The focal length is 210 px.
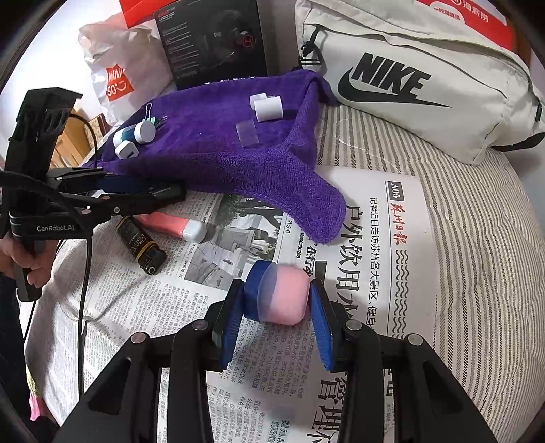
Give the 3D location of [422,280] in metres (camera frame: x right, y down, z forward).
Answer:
(0.097, 0.032, 0.113)

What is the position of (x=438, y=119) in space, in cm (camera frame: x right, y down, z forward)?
(18.3, -12.7, 15.9)

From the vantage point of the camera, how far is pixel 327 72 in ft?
0.701

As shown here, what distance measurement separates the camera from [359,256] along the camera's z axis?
5.17 inches

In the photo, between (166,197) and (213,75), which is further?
(213,75)

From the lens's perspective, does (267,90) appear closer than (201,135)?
No

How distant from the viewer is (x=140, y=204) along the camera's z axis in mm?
152

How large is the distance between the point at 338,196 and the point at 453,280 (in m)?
0.110

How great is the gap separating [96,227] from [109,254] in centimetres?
6.2

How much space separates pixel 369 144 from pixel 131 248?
10.01 inches

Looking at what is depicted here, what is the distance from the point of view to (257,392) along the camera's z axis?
0.092 metres

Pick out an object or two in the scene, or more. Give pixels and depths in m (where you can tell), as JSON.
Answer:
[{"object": "newspaper", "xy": [375, 239], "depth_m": 0.135}, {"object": "white shopping bag", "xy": [119, 68]}, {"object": "white Nike bag", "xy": [426, 78]}, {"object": "black box", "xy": [211, 37]}, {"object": "striped bed cover", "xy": [477, 239]}]

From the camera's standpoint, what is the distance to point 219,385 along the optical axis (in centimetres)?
9.5

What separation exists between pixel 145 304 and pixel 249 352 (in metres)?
0.088

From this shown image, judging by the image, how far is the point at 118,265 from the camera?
0.494 feet

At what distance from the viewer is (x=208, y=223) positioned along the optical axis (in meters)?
0.163

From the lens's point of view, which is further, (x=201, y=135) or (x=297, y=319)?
(x=201, y=135)

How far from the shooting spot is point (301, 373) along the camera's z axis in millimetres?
96
